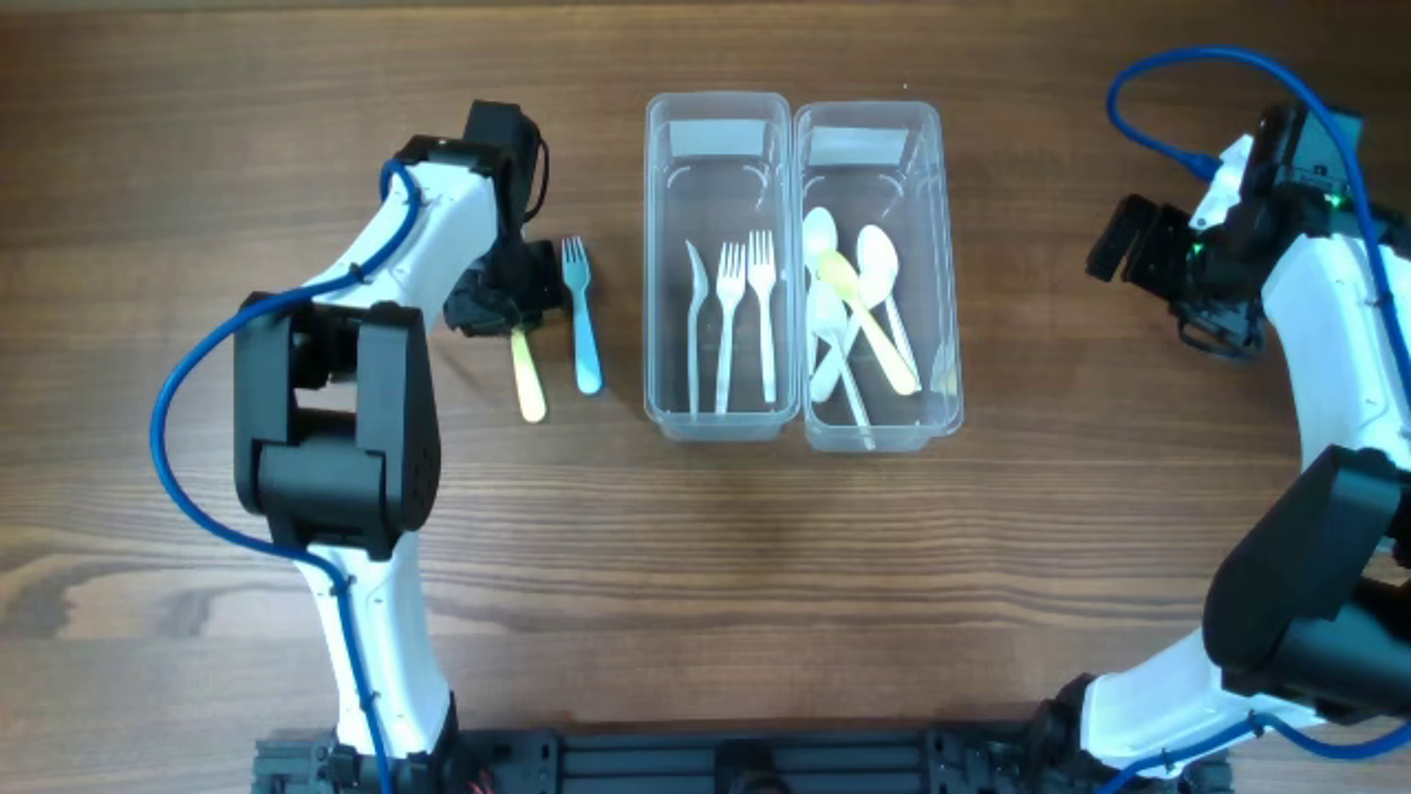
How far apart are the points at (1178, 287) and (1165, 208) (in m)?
0.062
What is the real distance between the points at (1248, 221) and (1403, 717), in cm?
29.3
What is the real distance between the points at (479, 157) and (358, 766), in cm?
41.8
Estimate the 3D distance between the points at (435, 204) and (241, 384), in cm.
17.4
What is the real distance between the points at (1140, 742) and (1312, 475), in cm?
24.5
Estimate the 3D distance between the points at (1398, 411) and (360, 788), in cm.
65.8
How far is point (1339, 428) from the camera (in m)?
0.480
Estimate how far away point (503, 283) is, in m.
0.813
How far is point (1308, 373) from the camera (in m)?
0.533
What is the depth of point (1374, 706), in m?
0.468
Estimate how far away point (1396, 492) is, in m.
0.433
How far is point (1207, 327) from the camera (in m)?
0.777
